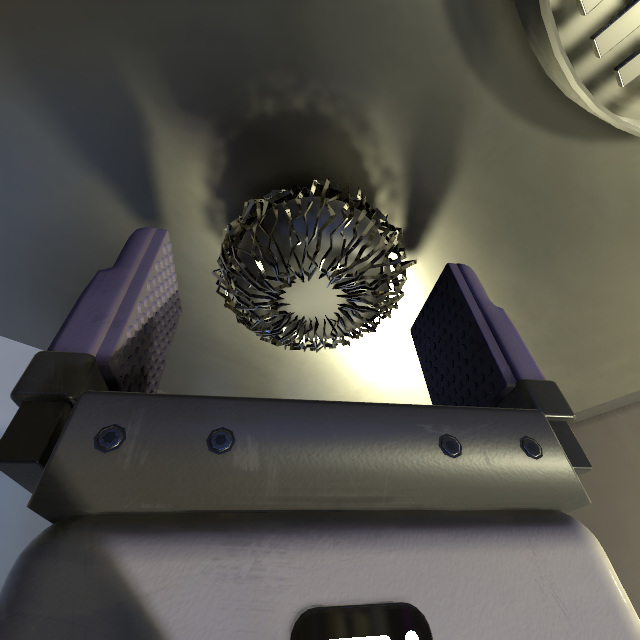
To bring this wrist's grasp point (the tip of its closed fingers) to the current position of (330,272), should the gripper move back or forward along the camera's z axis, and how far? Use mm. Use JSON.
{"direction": "back", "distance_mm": 17}

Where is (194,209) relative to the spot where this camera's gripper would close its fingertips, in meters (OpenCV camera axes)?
(-0.043, -0.030, 0.001)

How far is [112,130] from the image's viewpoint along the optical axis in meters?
0.110

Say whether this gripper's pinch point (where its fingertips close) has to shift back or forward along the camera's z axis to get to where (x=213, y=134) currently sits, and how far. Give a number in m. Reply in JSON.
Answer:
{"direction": "back", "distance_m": 0.018}

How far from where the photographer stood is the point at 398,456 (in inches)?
2.51

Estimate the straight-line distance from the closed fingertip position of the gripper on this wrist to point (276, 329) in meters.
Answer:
0.021

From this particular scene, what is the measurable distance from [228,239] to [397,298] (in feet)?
0.211

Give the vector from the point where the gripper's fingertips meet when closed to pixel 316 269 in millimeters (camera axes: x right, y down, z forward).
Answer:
(3, -4, -19)

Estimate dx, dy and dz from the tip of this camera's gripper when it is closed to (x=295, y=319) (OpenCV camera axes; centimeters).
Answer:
(-0.5, 1.2, 0.2)

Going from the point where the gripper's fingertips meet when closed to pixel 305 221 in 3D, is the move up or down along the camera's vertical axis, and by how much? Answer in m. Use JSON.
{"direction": "up", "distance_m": 0.018}

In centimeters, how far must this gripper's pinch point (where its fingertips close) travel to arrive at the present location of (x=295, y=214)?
2.9

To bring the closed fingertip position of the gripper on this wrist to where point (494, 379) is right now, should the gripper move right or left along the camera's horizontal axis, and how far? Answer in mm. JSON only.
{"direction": "right", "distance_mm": 52}

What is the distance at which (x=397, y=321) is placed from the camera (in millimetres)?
185

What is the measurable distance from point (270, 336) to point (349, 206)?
64 millimetres

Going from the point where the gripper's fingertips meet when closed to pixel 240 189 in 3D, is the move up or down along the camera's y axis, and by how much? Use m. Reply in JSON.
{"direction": "up", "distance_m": 0.036}

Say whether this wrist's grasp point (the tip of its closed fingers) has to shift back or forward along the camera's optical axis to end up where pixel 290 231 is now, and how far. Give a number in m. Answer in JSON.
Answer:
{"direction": "back", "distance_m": 0.025}

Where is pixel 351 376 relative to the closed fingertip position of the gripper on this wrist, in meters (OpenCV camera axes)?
(0.025, 0.049, 0.091)

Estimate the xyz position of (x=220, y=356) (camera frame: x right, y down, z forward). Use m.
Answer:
(-0.057, 0.021, 0.200)

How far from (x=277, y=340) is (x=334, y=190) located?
0.208ft

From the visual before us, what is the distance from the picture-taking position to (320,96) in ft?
0.348
